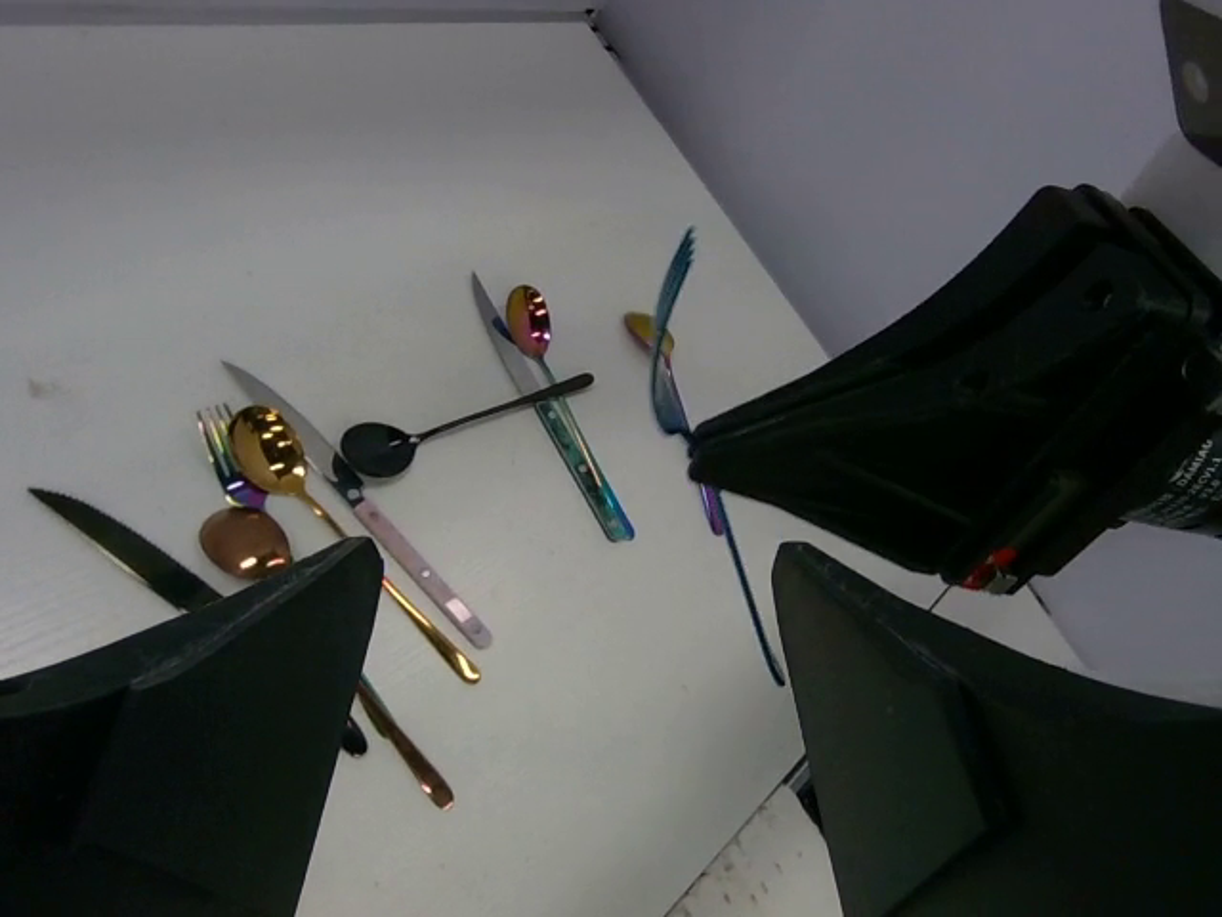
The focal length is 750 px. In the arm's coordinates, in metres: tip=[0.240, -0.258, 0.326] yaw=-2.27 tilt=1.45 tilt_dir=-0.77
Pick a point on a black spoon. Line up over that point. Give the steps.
Black spoon: at (386, 451)
Going straight down, the gripper lands at: (307, 775)
Error right in the picture ≈ 0.008 m
Error up in the picture ≈ 0.188 m
Picture right, in the arm's axes = (cos(yaw), sin(yaw)) = (cos(-2.27), sin(-2.27)) = (-0.644, -0.765)
Picture up, in the arm's axes = (-sin(yaw), cos(yaw)) = (0.765, -0.644)
Move = error right × picture right + error up × picture up = 0.008 × (-0.644, -0.765) + 0.188 × (0.765, -0.644) = (0.139, -0.127) m
New position = tip + move = (0.240, -0.258) + (0.139, -0.127) = (0.379, -0.385) m
Length of the move = √(0.139² + (-0.127)²) = 0.188 m
Lined up to begin with (within 0.02 m)? 0.188 ≥ 0.02, so no
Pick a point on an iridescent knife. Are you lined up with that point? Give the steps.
Iridescent knife: at (566, 430)
Going straight down, the gripper lands at: (307, 775)
Error right in the picture ≈ 0.132 m
Error up in the picture ≈ 0.247 m
Picture right, in the arm's axes = (cos(yaw), sin(yaw)) = (cos(-2.27), sin(-2.27)) = (-0.644, -0.765)
Picture up, in the arm's axes = (-sin(yaw), cos(yaw)) = (0.765, -0.644)
Move = error right × picture right + error up × picture up = 0.132 × (-0.644, -0.765) + 0.247 × (0.765, -0.644) = (0.104, -0.260) m
New position = tip + move = (0.240, -0.258) + (0.104, -0.260) = (0.344, -0.518) m
Length of the move = √(0.104² + (-0.260)²) = 0.280 m
Lined up (within 0.02 m)? 0.280 ≥ 0.02, so no
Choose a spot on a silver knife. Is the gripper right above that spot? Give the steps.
Silver knife: at (354, 507)
Going straight down, the gripper lands at: (307, 775)
Error right in the picture ≈ -0.003 m
Error up in the picture ≈ 0.151 m
Picture right, in the arm's axes = (cos(yaw), sin(yaw)) = (cos(-2.27), sin(-2.27)) = (-0.644, -0.765)
Picture up, in the arm's axes = (-sin(yaw), cos(yaw)) = (0.765, -0.644)
Move = error right × picture right + error up × picture up = -0.003 × (-0.644, -0.765) + 0.151 × (0.765, -0.644) = (0.117, -0.095) m
New position = tip + move = (0.240, -0.258) + (0.117, -0.095) = (0.357, -0.353) m
Length of the move = √(0.117² + (-0.095)²) = 0.151 m
Lined up (within 0.02 m)? 0.151 ≥ 0.02, so no
